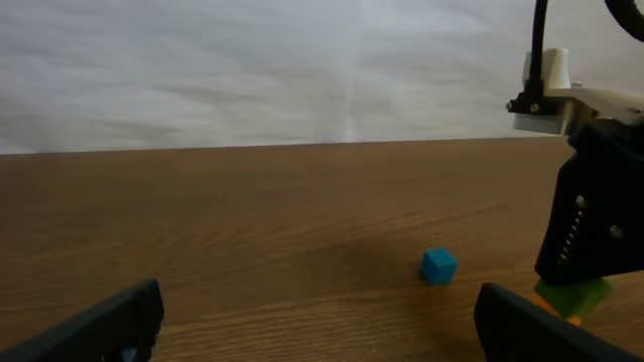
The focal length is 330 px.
With respect to the gripper, is the green cube near (577, 295) located on the left or on the right?
Right
Please tell me the depth of the green cube near (577, 295) as seen from the camera. Roughly is fine.
207 millimetres
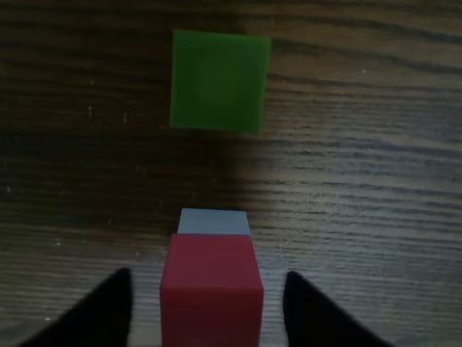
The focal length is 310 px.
Please tell me the depth of the red plastic cube near (211, 294) as seen from the camera. Roughly is fine.
77 millimetres
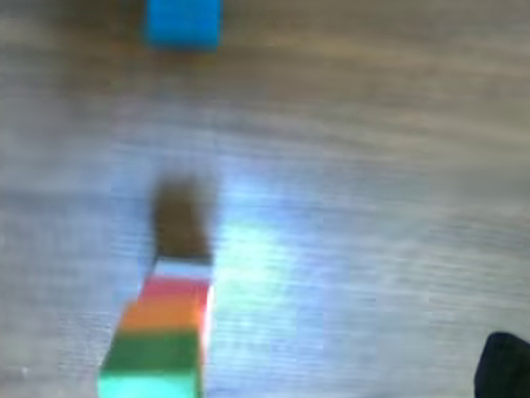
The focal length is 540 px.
Please tell me the depth of the blue cube as seen from the camera. Roughly is fine.
199 millimetres
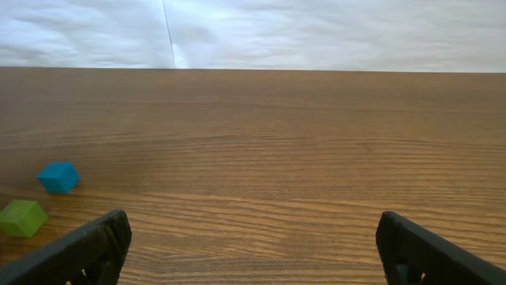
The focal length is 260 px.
Please tell me the depth of the blue cube as seen from the camera. Roughly is fine.
299 millimetres
